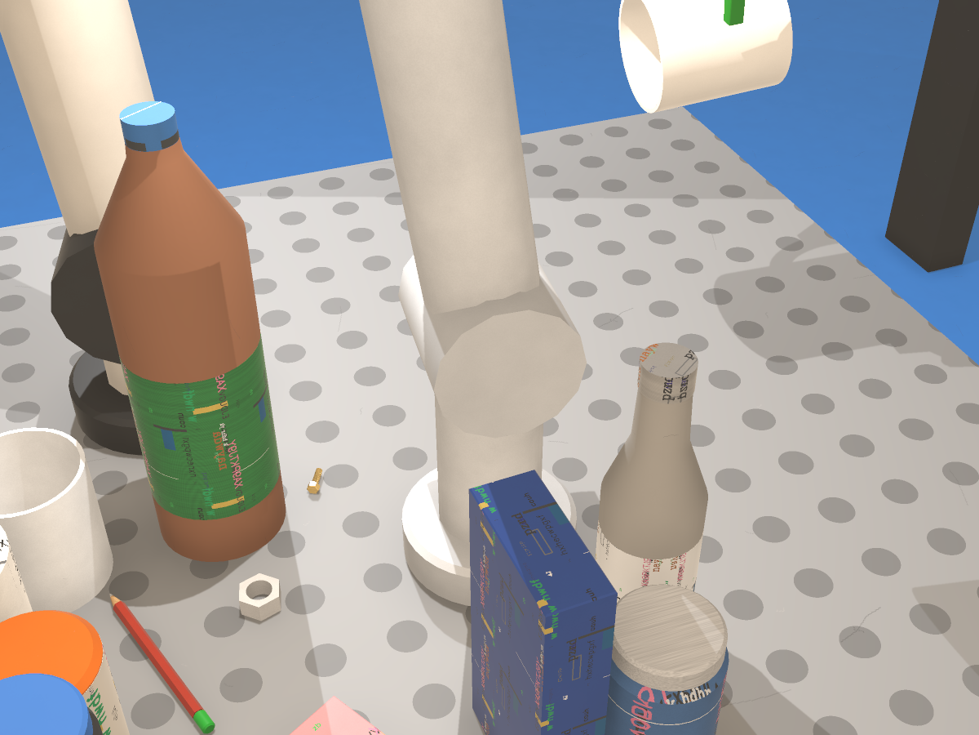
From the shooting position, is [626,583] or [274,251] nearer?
[626,583]

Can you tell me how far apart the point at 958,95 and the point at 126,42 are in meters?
1.99

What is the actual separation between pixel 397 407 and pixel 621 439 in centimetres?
17.7

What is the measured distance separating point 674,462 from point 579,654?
12.2cm

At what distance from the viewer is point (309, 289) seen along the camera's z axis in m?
1.09

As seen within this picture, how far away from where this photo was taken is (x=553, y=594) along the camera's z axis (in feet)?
1.85

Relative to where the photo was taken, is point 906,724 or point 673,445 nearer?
point 673,445

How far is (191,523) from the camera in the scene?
2.646 feet

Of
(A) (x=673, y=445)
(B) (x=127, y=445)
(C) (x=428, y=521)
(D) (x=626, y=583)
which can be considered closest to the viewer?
(A) (x=673, y=445)

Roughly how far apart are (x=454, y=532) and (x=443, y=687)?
0.333ft

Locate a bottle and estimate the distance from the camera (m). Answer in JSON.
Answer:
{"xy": [655, 482], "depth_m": 0.650}

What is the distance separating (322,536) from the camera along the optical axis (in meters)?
0.85

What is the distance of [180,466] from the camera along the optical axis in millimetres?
775

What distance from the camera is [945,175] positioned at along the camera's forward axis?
2.45 metres

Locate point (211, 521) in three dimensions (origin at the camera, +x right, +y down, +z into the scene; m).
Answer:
(-0.184, 0.102, 0.805)

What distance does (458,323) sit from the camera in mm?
669

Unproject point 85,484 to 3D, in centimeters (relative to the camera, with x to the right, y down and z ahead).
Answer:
(-25.5, 7.4, 76.8)

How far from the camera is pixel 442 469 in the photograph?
0.77m
